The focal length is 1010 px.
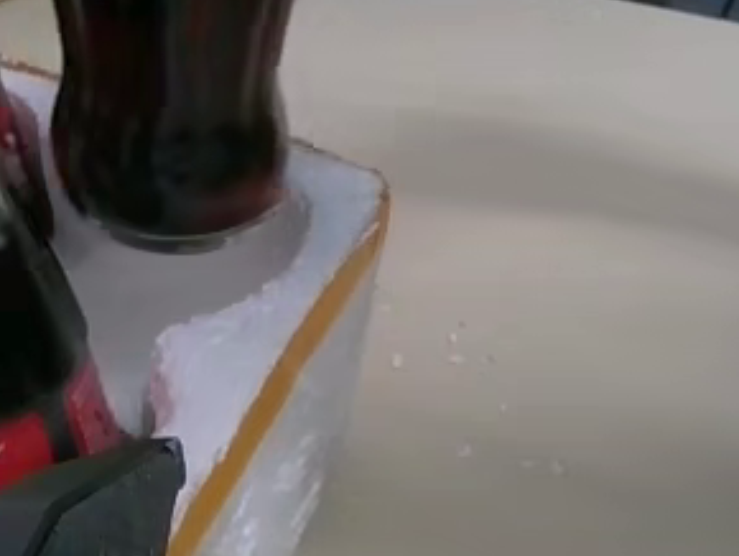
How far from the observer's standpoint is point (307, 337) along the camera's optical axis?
241 millimetres

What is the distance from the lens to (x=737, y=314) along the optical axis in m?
0.393

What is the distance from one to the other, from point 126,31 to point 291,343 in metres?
0.074

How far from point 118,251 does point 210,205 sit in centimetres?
4.1

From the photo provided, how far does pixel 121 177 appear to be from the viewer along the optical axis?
9.18 inches

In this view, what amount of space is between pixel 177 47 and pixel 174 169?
28 millimetres

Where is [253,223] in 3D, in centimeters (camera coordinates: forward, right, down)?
(24.7, -2.7, -1.3)

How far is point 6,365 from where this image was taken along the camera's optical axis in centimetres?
17.6

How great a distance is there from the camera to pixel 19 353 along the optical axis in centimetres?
17.8

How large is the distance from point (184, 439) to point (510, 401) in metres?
0.162

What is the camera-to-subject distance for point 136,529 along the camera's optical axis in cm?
9.0

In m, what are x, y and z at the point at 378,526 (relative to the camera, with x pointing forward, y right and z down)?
(0.295, 0.003, 0.074)

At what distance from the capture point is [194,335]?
0.225 meters

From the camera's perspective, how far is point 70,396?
0.189 m

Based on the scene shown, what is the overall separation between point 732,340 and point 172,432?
24.9 cm

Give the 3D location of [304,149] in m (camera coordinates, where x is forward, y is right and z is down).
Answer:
(0.278, -0.017, -0.034)

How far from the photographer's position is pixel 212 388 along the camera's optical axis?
8.43 inches

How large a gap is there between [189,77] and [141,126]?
16 mm
